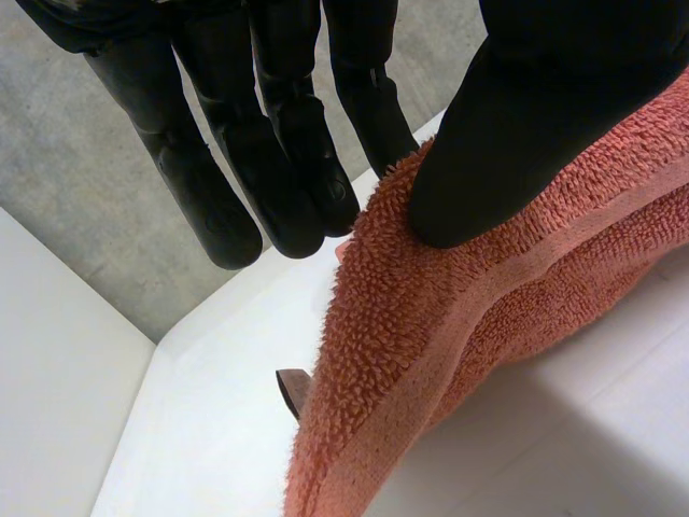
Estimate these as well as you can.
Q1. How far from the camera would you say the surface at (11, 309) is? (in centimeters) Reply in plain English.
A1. Roughly 45.6 cm.

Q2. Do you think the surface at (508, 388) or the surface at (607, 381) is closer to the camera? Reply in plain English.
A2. The surface at (607, 381), it seems.

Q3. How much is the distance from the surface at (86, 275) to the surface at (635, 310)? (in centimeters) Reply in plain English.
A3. I get 67.3 cm.

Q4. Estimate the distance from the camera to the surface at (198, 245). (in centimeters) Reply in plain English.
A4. About 64.6 cm.

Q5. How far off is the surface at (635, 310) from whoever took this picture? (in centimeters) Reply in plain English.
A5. About 17.5 cm.

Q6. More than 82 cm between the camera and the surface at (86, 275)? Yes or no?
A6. No

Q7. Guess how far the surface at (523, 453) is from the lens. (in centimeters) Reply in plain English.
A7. About 15.9 cm.

